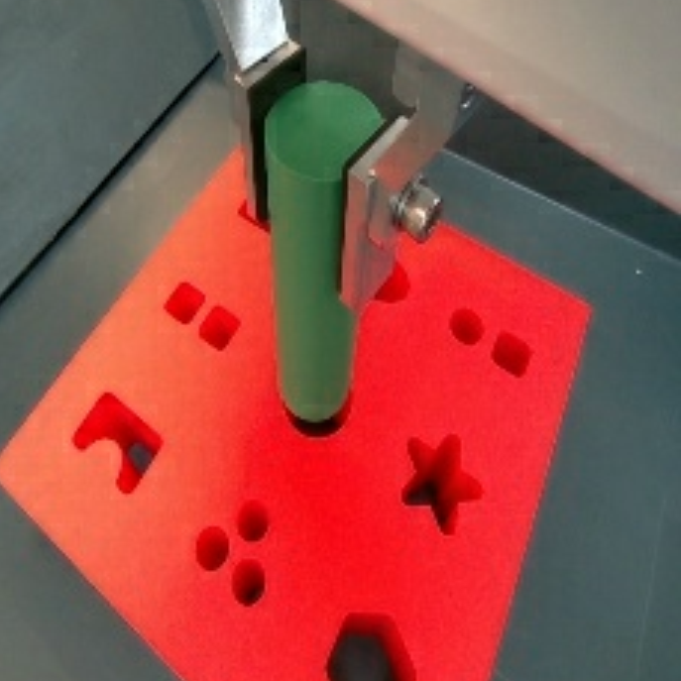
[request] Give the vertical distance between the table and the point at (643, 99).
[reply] 22.2 centimeters.
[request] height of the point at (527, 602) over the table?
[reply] 0.0 centimeters.
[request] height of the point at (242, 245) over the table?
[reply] 4.8 centimeters.
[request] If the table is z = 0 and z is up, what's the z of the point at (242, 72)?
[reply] 18.4 centimeters.
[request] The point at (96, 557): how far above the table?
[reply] 5.0 centimeters.
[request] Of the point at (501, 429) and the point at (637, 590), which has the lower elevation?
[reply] The point at (637, 590).
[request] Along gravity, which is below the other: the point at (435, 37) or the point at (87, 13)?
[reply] The point at (87, 13).
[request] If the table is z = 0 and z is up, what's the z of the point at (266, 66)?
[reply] 18.4 centimeters.
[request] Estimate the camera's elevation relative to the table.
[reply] 26.0 centimeters.
